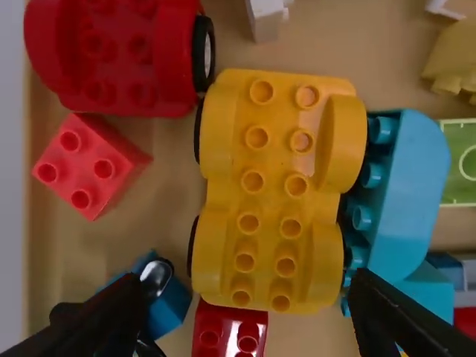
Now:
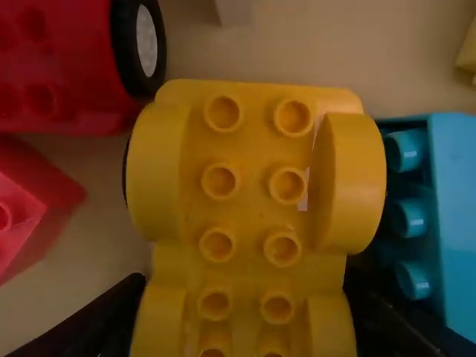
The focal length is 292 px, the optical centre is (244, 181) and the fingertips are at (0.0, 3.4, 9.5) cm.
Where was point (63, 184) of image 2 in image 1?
[137, 152]
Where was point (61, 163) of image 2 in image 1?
[135, 139]
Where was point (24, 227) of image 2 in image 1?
[118, 178]
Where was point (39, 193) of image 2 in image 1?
[126, 155]
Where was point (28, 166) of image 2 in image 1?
[116, 138]
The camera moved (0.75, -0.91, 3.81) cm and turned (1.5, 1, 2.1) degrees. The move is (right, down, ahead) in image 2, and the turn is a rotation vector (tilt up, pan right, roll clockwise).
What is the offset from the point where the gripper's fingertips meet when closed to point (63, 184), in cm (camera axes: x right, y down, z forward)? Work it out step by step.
Same point in image 1: (137, 152)
Lens distortion: small
Corrected for the turn = (137, 152) rotated by (-1.5, -1, -2.1) degrees = (131, 164)
Parallax in x = 131 - 63 = 68 px
Pixels from centre = 131 - 244 = -113 px
Depth = (focal length × move right - pixels from centre × move ahead) / parallax = (292 × 0.75 - (-113) × 3.81) / 68 = (219 - (-430.53)) / 68 = 649.53 / 68 = 9.6 cm
Right of the camera = (x - centre x) × depth / focal length = (63 - 244) × 9.6 / 292 = -6.0 cm
Down from the camera = (y - centre y) × depth / focal length = (184 - 181) × 9.6 / 292 = 0.1 cm
Offset = (right, down, depth) - fingertips = (-6.0, 0.1, 9.6) - (0.0, 3.4, 9.5) = (-6.0, -3.3, 0.1) cm
Would the fingertips close on that exact spot? no
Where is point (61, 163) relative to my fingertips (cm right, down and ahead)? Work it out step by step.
Same point in image 1: (135, 139)
Lens distortion: small
Corrected for the turn = (135, 139) rotated by (-1.5, -1, -2.1) degrees = (128, 151)
Parallax in x = 128 - 61 = 67 px
Pixels from centre = 128 - 244 = -116 px
Depth = (focal length × move right - pixels from centre × move ahead) / parallax = (292 × 0.75 - (-116) × 3.81) / 67 = (219 - (-441.96)) / 67 = 660.96 / 67 = 9.9 cm
Right of the camera = (x - centre x) × depth / focal length = (61 - 244) × 9.9 / 292 = -6.2 cm
Down from the camera = (y - centre y) × depth / focal length = (163 - 181) × 9.9 / 292 = -0.6 cm
Offset = (right, down, depth) - fingertips = (-6.2, -0.6, 9.9) - (0.0, 3.4, 9.5) = (-6.2, -4.0, 0.4) cm
Would the fingertips close on that exact spot? no
